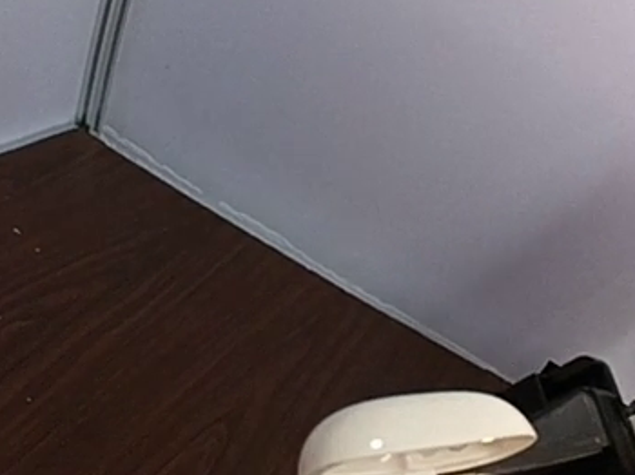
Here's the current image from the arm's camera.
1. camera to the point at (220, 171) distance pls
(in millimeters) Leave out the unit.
788
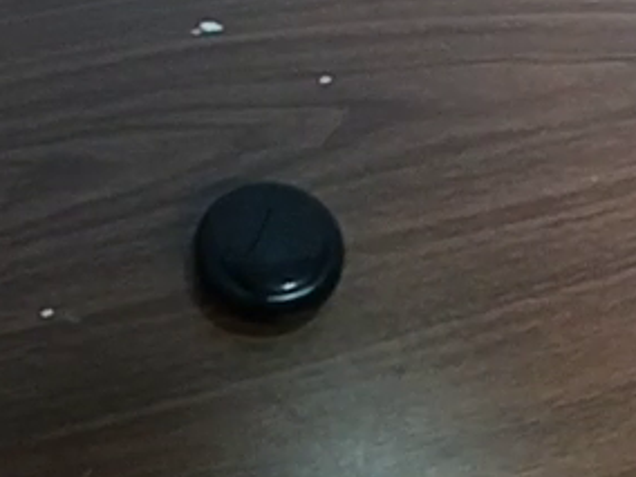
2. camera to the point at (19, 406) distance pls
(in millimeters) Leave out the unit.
221
